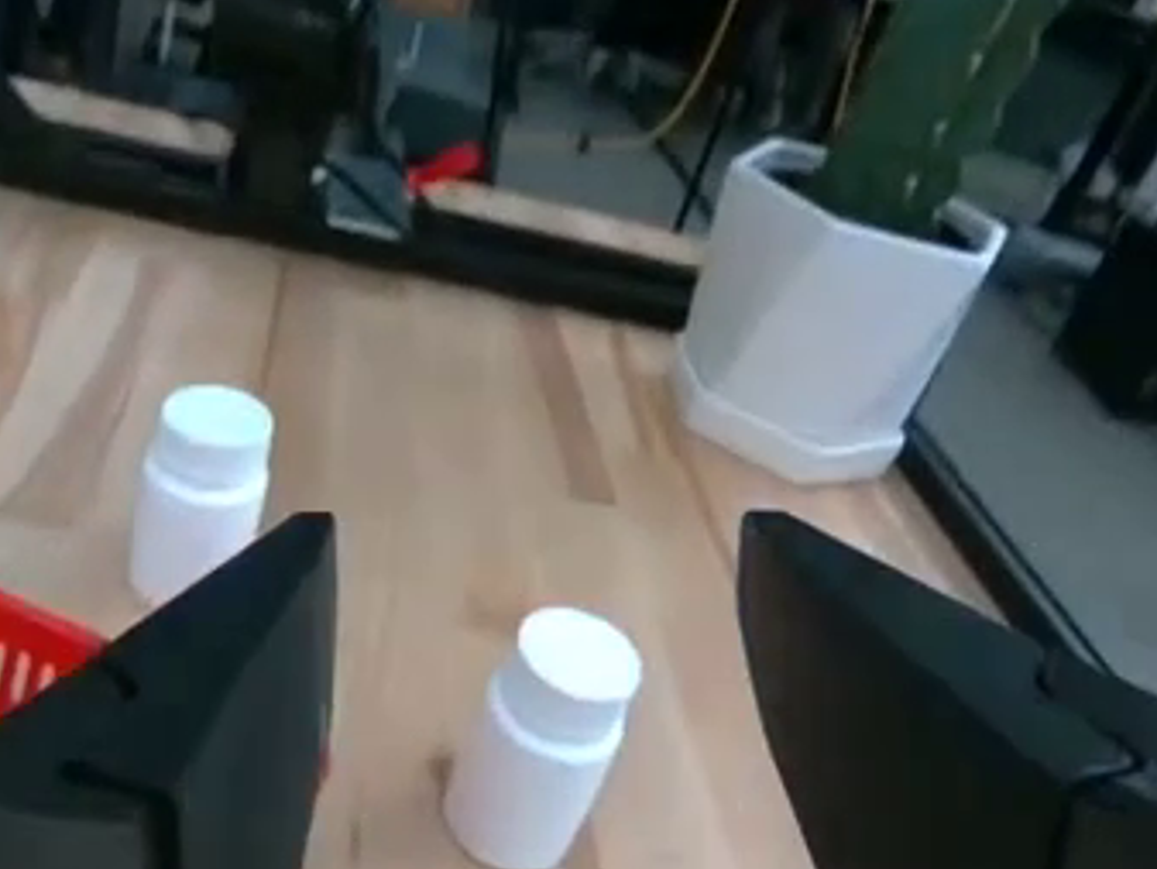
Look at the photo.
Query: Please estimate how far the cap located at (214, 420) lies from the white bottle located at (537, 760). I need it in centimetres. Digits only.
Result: 14.5
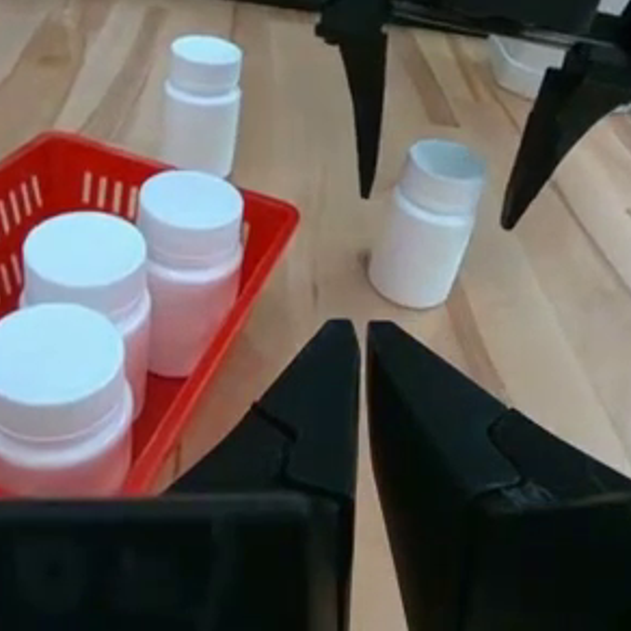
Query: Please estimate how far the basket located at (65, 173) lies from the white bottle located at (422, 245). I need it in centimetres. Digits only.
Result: 15.5
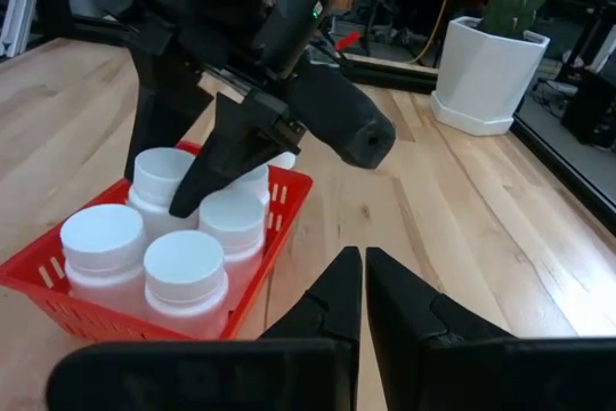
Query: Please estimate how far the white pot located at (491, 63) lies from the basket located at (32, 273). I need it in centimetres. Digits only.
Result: 52.3
